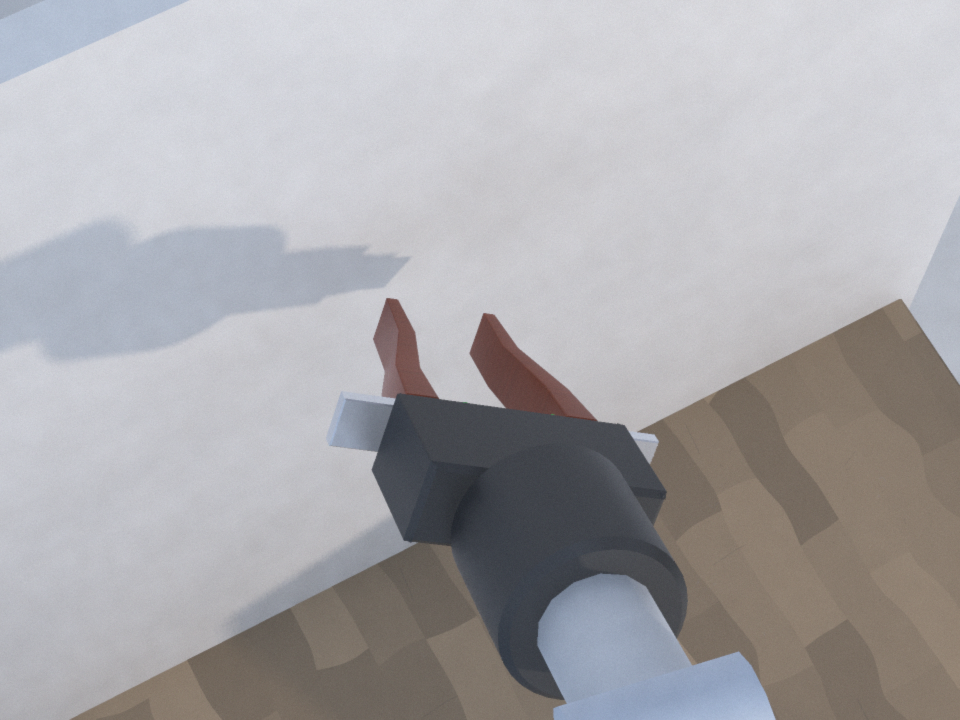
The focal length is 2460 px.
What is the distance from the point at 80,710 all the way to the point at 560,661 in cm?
54.1

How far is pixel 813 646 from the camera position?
1273 millimetres

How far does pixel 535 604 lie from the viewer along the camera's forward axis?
0.772m

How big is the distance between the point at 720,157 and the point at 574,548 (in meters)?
0.324

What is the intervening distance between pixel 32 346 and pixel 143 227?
0.225ft

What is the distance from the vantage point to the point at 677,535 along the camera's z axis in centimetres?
129.5

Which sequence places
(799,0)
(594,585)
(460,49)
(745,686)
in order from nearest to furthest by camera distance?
1. (745,686)
2. (594,585)
3. (460,49)
4. (799,0)

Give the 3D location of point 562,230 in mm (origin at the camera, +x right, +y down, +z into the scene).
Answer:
(35, -54, 1029)

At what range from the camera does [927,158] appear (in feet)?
3.881

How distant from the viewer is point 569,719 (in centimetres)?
71.0

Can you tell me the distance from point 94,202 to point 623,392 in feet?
1.612

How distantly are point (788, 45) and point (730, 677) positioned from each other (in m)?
0.351

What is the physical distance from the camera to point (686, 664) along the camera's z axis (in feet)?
2.440

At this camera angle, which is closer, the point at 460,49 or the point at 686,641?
the point at 460,49

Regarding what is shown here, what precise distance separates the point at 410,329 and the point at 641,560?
6.92 inches

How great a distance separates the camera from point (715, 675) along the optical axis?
71.6 centimetres

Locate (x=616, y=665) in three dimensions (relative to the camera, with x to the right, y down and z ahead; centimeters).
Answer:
(4.1, 9.2, 73.7)

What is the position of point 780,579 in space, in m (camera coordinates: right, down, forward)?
(0.157, 0.115, 1.287)

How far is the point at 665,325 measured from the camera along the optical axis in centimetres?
119.6

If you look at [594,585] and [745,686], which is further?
[594,585]

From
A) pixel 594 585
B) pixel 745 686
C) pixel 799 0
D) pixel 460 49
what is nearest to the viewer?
pixel 745 686

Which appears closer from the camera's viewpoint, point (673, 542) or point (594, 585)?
point (594, 585)

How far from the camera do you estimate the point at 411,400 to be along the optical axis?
848mm
